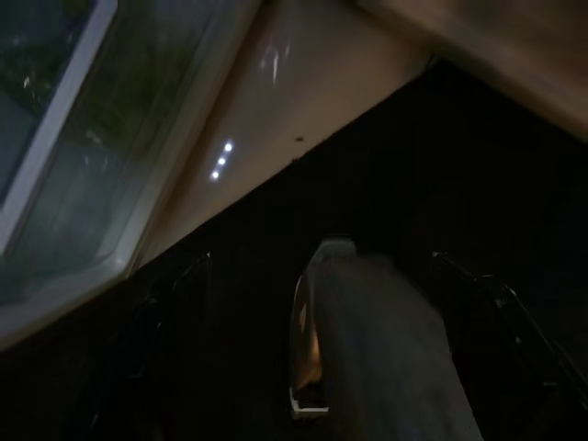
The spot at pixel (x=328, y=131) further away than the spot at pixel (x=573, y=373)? Yep
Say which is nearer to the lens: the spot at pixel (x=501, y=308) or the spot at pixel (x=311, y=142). The spot at pixel (x=501, y=308)
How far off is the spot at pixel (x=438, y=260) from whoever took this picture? 104 millimeters
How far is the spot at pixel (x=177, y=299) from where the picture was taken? 84 millimeters
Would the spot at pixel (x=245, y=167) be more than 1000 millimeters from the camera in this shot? Nope
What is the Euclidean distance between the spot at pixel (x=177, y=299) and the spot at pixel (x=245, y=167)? 491 millimeters
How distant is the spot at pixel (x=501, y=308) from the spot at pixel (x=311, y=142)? 515 millimeters
